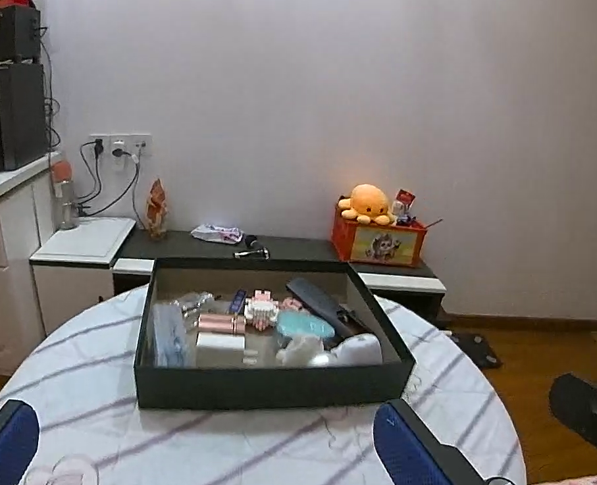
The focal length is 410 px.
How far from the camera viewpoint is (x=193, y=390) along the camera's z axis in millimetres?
342

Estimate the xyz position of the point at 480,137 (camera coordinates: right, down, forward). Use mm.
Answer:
(828, -472, 1638)

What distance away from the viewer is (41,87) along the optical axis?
1.200 metres

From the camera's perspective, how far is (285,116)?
1.497 m

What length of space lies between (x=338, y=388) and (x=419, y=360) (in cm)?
16.6

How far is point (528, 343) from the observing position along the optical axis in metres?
1.920

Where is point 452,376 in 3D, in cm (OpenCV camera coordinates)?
(20.2, 15.9, 46.8)

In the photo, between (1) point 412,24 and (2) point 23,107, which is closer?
(2) point 23,107

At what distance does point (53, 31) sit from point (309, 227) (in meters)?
1.306

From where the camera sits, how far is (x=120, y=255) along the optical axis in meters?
1.309

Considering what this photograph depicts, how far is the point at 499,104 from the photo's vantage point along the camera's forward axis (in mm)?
1594

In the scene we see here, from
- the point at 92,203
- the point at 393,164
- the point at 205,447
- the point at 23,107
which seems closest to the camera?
the point at 205,447

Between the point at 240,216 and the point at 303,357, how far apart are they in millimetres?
1256

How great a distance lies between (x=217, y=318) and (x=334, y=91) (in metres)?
1.271

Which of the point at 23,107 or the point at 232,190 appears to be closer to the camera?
the point at 23,107

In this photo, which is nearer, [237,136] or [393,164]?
[237,136]

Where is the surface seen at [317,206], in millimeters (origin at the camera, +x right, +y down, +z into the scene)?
(80, -147, 1650)

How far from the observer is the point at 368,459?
13.23 inches

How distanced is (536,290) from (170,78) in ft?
6.853

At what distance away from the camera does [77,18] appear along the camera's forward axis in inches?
47.56

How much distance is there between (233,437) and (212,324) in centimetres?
13.3

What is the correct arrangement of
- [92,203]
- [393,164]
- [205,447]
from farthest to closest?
[393,164] > [92,203] > [205,447]

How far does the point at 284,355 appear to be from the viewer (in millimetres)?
416
